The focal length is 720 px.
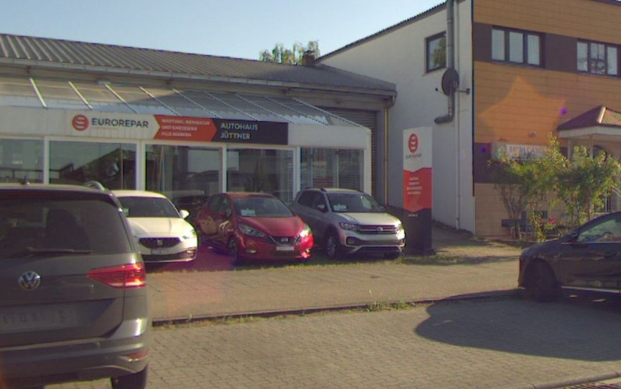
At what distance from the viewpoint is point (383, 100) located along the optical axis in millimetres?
29190

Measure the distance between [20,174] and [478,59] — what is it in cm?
1519

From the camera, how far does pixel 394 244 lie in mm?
16711

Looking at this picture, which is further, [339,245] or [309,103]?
[309,103]

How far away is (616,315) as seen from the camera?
9.50m

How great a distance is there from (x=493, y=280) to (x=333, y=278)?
2884 mm

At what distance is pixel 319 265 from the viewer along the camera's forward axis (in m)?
15.4

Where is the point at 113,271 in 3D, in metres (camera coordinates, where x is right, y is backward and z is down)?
(-1.39, -5.38, 0.53)

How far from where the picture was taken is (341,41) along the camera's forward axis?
106 feet

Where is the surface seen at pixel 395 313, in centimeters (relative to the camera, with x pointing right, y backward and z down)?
(119, -988, 157)

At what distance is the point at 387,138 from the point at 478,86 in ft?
18.8

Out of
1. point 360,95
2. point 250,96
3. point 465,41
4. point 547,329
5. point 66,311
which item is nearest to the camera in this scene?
point 66,311

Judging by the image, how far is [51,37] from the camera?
31.1 meters

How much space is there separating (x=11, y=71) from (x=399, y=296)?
17343 mm

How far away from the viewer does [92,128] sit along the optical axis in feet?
59.8

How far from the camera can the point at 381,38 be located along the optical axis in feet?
96.0

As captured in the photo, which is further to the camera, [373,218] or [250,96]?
[250,96]

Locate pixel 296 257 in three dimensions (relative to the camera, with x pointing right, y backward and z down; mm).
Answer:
(-273, -16071, 1337)

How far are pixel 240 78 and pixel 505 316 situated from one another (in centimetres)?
1815

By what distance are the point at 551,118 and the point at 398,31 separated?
688 centimetres

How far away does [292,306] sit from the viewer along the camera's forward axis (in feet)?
33.0

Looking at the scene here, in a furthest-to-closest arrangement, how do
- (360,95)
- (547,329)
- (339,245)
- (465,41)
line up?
(360,95)
(465,41)
(339,245)
(547,329)
